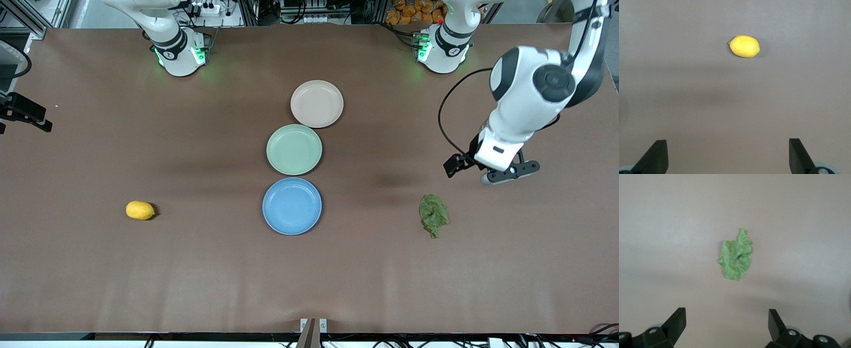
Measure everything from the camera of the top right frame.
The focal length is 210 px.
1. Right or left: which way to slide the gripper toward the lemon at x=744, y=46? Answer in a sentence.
For alignment with the lemon at x=744, y=46, the direction of travel is right.
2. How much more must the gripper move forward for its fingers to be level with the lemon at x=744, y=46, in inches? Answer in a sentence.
Along the tool axis, the lemon at x=744, y=46 sits beyond the tool tip by 16.6 in.
